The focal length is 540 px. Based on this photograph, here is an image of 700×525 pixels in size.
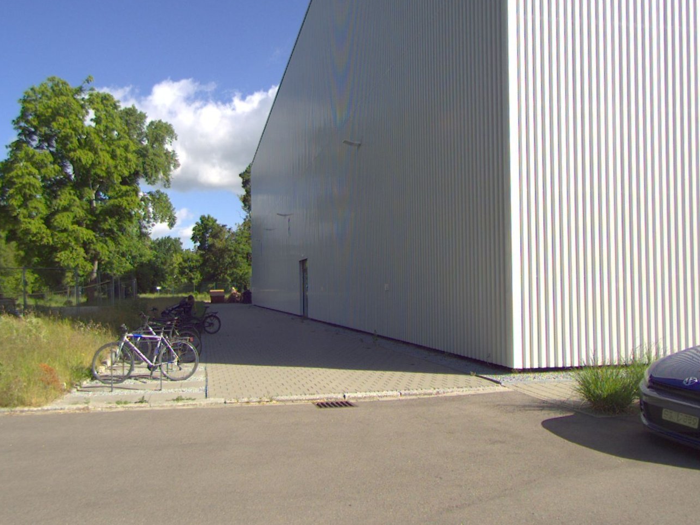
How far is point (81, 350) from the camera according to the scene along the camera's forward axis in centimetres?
979

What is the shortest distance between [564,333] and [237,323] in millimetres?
15738

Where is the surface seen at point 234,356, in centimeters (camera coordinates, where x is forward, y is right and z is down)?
(1176, -259, 202)

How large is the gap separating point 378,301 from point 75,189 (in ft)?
116

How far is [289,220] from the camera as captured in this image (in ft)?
102

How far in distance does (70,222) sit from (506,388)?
39.6 m

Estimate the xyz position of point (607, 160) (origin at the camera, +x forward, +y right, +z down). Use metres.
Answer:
(9.95, 4.43, -1.69)

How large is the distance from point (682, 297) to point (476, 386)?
15.2 ft

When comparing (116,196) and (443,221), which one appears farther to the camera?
(116,196)

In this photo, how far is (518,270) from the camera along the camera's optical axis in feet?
30.8

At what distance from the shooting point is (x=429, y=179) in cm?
1235

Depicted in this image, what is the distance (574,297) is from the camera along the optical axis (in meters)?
9.67

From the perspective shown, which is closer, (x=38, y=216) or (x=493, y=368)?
(x=493, y=368)

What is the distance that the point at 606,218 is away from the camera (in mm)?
9909

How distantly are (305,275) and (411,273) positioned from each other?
44.8 feet

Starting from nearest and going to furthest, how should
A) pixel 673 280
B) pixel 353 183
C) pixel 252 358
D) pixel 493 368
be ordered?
pixel 493 368
pixel 673 280
pixel 252 358
pixel 353 183

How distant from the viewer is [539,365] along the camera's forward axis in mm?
9500

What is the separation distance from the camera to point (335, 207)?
20539 millimetres

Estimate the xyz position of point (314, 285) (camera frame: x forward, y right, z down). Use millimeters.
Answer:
(24398, -1627, 1000)

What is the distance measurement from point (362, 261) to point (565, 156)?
8396mm

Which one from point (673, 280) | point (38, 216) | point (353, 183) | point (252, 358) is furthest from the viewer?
point (38, 216)

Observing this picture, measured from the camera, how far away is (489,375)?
882cm

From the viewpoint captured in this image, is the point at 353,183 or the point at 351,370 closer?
the point at 351,370
